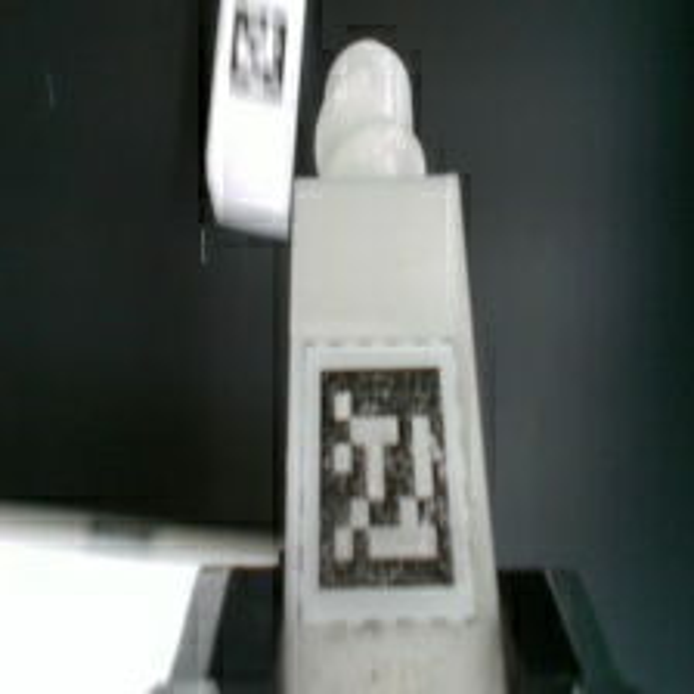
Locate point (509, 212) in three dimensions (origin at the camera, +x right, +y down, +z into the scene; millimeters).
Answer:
(72, -33, 225)

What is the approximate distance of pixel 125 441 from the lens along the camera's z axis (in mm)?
190

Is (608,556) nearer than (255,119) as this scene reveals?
No

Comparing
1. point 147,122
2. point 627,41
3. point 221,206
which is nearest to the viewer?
point 221,206

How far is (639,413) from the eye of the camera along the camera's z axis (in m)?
0.226

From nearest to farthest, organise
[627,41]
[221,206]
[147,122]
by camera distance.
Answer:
[221,206] < [147,122] < [627,41]

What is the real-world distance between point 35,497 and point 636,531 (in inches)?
9.81

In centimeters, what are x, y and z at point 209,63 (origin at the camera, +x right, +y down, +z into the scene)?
(-6.1, -6.7, 21.0)

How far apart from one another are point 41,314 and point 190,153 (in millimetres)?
67

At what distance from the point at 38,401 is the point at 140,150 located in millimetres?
67

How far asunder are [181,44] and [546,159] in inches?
6.59

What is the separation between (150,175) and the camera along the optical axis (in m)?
0.202

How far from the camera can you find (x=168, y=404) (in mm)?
194

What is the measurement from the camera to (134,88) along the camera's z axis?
204 millimetres

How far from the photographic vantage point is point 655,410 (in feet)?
0.747

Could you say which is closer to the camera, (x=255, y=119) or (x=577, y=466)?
(x=255, y=119)

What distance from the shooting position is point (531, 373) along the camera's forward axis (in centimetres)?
22.0

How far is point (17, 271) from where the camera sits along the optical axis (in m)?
0.190

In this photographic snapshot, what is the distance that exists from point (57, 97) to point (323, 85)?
10.9 centimetres

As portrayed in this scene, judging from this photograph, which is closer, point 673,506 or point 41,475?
point 41,475

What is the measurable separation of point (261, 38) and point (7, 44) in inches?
4.25

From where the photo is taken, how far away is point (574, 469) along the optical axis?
0.219 metres

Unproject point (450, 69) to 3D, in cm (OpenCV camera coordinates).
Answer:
(4.6, -7.1, 22.8)
